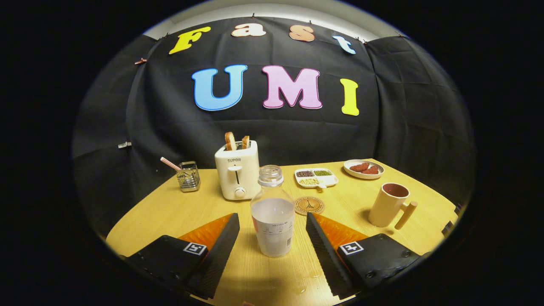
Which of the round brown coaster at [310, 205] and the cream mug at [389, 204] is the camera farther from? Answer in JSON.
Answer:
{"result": "round brown coaster"}
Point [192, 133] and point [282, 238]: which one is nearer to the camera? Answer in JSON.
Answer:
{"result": "point [282, 238]"}
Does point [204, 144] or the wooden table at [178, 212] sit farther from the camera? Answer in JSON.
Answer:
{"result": "point [204, 144]"}
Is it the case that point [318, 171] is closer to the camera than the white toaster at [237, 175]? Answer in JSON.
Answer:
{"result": false}
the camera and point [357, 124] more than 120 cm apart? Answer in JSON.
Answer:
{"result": false}
